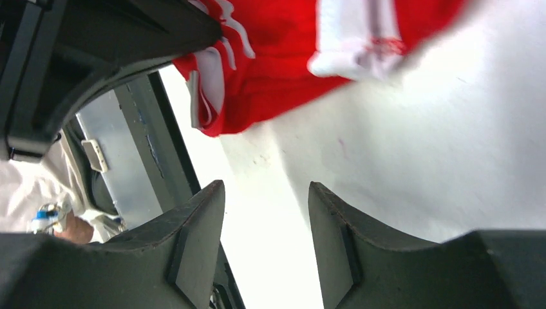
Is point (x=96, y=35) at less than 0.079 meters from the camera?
no
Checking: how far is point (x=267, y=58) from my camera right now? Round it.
15 centimeters
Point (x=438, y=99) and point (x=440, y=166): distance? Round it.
3 centimeters
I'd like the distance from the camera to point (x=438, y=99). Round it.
11 centimeters
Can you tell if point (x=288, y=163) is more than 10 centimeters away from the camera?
yes
